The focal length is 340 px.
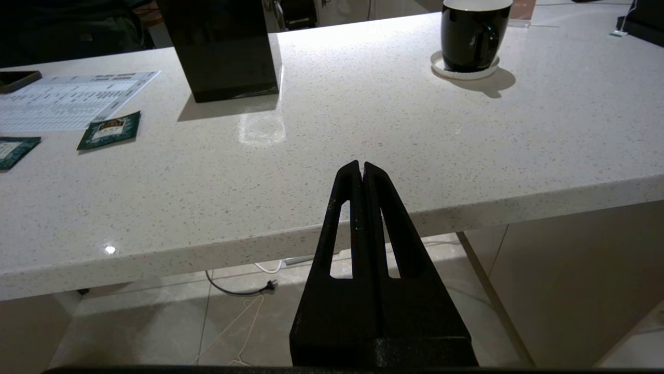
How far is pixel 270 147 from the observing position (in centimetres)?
42.4

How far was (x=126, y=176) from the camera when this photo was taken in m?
0.407

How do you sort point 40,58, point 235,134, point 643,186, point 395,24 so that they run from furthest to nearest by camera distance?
point 40,58 → point 395,24 → point 235,134 → point 643,186

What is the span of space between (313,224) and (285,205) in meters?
0.040

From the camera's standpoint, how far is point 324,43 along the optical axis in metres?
0.685

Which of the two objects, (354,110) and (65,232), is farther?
(354,110)

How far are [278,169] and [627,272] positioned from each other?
618mm

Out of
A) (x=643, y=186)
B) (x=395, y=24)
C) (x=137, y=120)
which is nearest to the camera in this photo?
(x=643, y=186)

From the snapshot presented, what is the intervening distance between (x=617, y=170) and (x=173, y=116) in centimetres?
56.2

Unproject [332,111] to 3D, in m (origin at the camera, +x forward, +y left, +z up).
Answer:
(0.475, -0.001, 0.114)

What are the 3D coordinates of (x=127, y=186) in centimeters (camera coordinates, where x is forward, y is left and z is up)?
(39.2, 23.6, 0.9)

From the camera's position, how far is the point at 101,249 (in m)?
0.324

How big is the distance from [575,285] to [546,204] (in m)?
0.506

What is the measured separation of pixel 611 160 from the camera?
1.164 ft

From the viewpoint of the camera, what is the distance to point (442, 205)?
0.326 m

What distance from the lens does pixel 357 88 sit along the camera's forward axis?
521 mm

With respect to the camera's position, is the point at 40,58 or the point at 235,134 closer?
the point at 235,134

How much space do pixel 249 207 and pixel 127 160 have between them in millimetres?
206

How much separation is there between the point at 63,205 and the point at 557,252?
0.891 metres

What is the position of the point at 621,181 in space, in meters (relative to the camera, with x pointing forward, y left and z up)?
(0.333, -0.285, 0.012)

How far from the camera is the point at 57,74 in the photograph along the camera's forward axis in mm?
698

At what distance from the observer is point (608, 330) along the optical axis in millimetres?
653

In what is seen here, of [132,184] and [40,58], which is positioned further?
[40,58]
